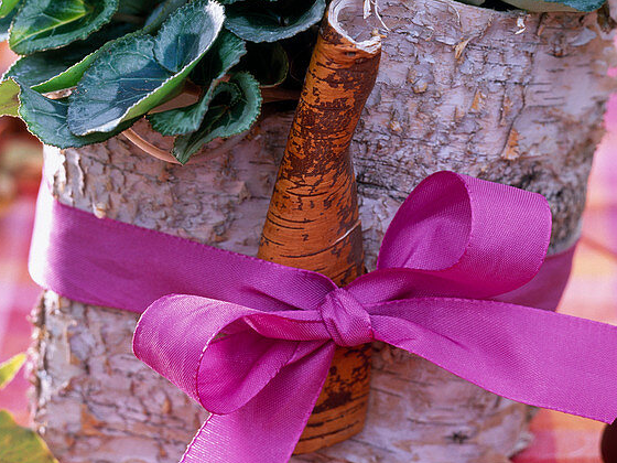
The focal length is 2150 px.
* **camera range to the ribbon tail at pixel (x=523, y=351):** 53.2 cm
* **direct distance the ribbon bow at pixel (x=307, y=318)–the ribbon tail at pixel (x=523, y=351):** 5.5 cm
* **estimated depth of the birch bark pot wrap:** 53.7 cm
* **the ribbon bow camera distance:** 52.0 cm
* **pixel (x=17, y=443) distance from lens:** 55.5 cm
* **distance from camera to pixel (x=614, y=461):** 55.8 cm
